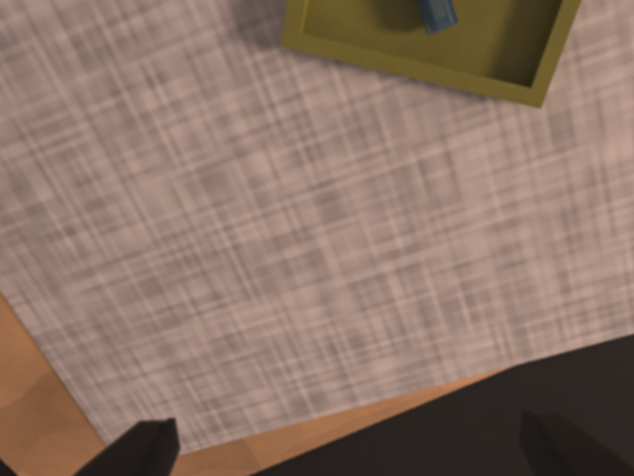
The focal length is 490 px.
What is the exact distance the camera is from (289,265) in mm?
242

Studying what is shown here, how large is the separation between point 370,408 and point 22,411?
0.201 metres

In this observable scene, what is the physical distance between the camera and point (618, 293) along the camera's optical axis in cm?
23.6

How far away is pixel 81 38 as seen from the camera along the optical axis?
208 mm

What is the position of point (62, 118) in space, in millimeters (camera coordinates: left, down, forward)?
(113, -53, 222)

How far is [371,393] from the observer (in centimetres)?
26.9

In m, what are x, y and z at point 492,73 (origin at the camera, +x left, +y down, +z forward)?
(-0.073, -0.068, 0.199)

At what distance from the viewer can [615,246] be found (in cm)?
22.7

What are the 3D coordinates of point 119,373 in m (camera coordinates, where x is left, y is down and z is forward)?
(0.108, 0.075, 0.275)

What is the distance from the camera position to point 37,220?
24.2 cm

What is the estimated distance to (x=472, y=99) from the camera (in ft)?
0.676

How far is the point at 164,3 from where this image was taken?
0.658ft

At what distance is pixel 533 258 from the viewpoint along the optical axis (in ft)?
0.762
